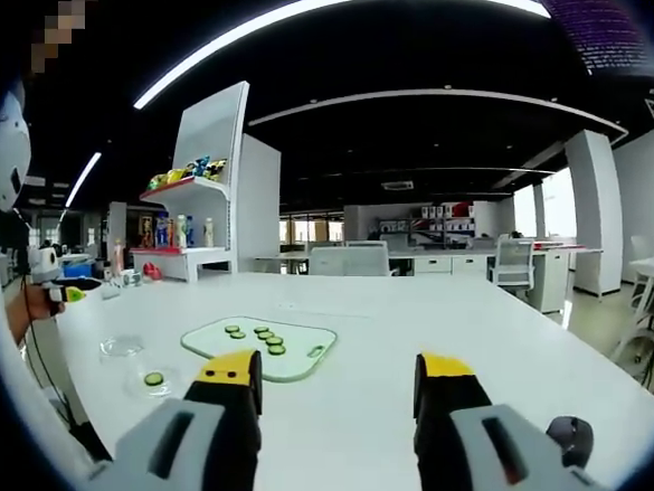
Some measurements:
Operator: Could you estimate how far point <239, 115> is from the camera in meters?
Robot: I'd estimate 1.330 m.
Operator: Could you estimate how far point <211, 208> is from the camera in meters?
Robot: I'd estimate 1.338 m.
Operator: Could you estimate how far point <319, 398> is from the camera in meters?
Robot: I'd estimate 0.246 m.
Operator: Could you estimate how far point <224, 425> is from the camera in meters?
Robot: I'd estimate 0.051 m.
Operator: Could you estimate how far point <406, 329> is from the camera in meters?
Robot: I'd estimate 0.456 m.
